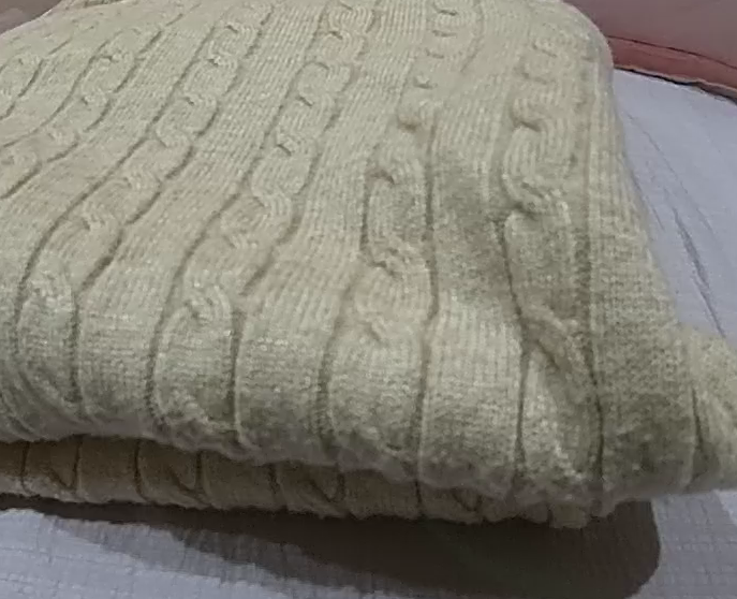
point [462, 300] z distance from camera = 9 cm.
point [90, 324] z-depth = 9 cm.
camera-to-point [433, 368] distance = 8 cm.
